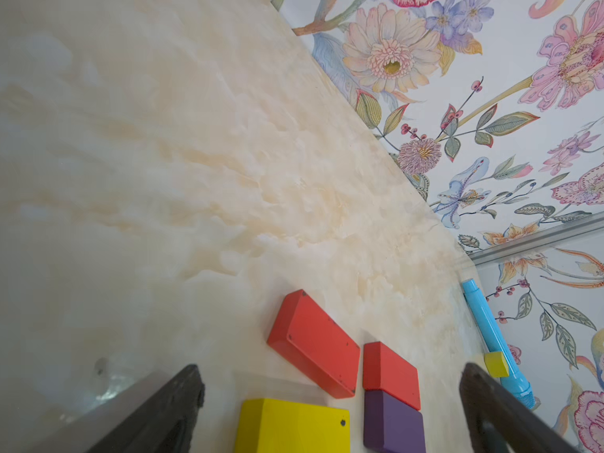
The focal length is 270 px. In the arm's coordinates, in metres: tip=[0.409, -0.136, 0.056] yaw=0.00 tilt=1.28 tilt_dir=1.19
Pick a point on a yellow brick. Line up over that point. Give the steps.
Yellow brick: at (291, 435)
Where the gripper would land: (248, 391)
Gap right in the image ≈ 0.015 m
Gap up in the image ≈ -0.015 m
Image right, in the arm's axes = (cos(yaw), sin(yaw)) = (cos(0.00), sin(0.00)) = (1.000, 0.000)
Image up, in the arm's axes = (-sin(yaw), cos(yaw)) = (0.000, 1.000)
Move = gap right × image right + gap up × image up = 0.015 × (1.000, 0.000) + (-0.015) × (0.000, 1.000) = (0.015, -0.015) m
New position = tip + move = (0.409, -0.136) + (0.015, -0.015) = (0.424, -0.151) m
Distance to move = √(0.015² + (-0.015)²) = 0.021 m
Lined up before the move (within 0.02 m)? 0.021 ≥ 0.02, so no
